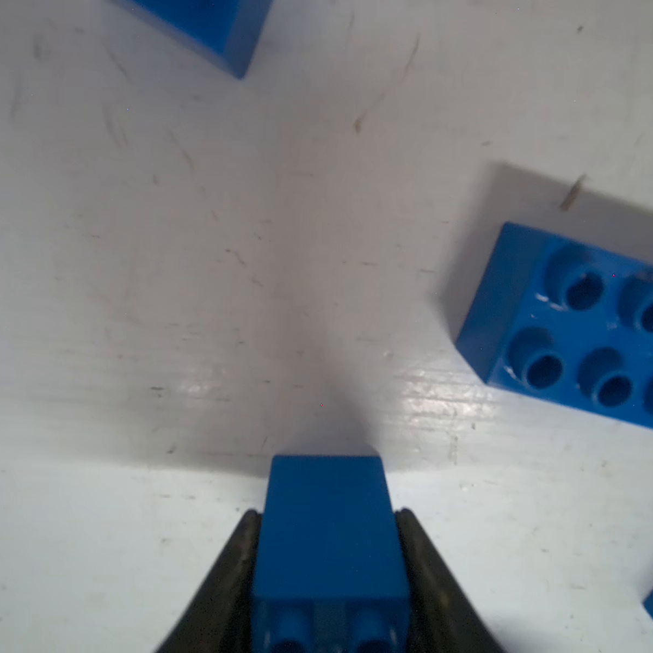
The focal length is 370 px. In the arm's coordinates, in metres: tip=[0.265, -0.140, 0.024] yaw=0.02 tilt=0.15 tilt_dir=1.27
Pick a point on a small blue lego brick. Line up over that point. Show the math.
Small blue lego brick: pixel (328, 536)
Spot straight below the gripper: (325, 526)
Error right in the picture ≈ 0.000 m
Error up in the picture ≈ 0.010 m (as if seen from straight overhead; perspective puts the point's pixel below the landing spot)
Picture right, in the arm's axes = (cos(yaw), sin(yaw)) = (cos(0.02), sin(0.02)) = (1.000, 0.020)
Picture up, in the arm's axes = (-sin(yaw), cos(yaw)) = (-0.020, 1.000)
Move = error right × picture right + error up × picture up = 0.000 × (1.000, 0.020) + 0.010 × (-0.020, 1.000) = (0.000, 0.010) m
Target = tip + move = (0.265, -0.140) + (0.000, 0.010) = (0.265, -0.130) m
Length of the move = √(0.000² + 0.010²) = 0.010 m
Already lined up (within 0.02 m)? 0.010 < 0.02, so yes
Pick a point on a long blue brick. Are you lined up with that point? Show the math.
Long blue brick: pixel (642, 334)
Spot straight below the gripper: (325, 526)
Error right in the picture ≈ 0.061 m
Error up in the picture ≈ 0.053 m
Picture right, in the arm's axes = (cos(yaw), sin(yaw)) = (cos(0.02), sin(0.02)) = (1.000, 0.020)
Picture up, in the arm's axes = (-sin(yaw), cos(yaw)) = (-0.020, 1.000)
Move = error right × picture right + error up × picture up = 0.061 × (1.000, 0.020) + 0.053 × (-0.020, 1.000) = (0.060, 0.054) m
Target = tip + move = (0.265, -0.140) + (0.060, 0.054) = (0.325, -0.086) m
Length of the move = √(0.060² + 0.054²) = 0.081 m
Lined up (within 0.02 m)? 0.081 ≥ 0.02, so no
